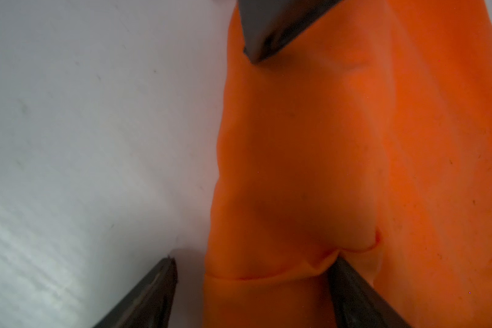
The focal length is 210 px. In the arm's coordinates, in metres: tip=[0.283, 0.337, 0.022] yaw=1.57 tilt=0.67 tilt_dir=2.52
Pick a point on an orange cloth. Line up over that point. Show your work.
Orange cloth: pixel (353, 152)
Spot straight below the gripper: (247, 270)
Gap right in the image ≈ 0.049 m
Gap up in the image ≈ 0.052 m
Image right, in the arm's axes = (cos(yaw), sin(yaw)) = (cos(1.57), sin(1.57)) = (0.001, 1.000)
Image up, in the arm's axes = (-sin(yaw), cos(yaw)) = (-1.000, 0.001)
Move = gap right * image right + gap up * image up = 0.049 * (0.001, 1.000) + 0.052 * (-1.000, 0.001) = (-0.052, 0.049) m
Goal = tip + move = (0.283, 0.337) + (-0.052, 0.049) = (0.231, 0.386) m
Length of the move = sqrt((-0.052)^2 + 0.049^2) = 0.071 m
Lined up already (within 0.02 m)? 0.071 >= 0.02, so no
